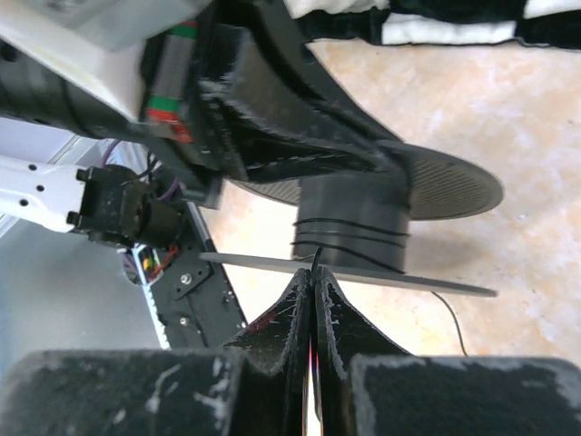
How far into the scene is pixel (178, 223), counting from the camera?
54 cm.

Measure how much further back pixel (346, 34) is relative to pixel (467, 175).
28 cm.

Estimate how far from the lens pixel (86, 127) is.
16 cm.

Depth ordering question: pixel (59, 147) in front of pixel (82, 391) relative to the camera? Answer yes or no.
No.

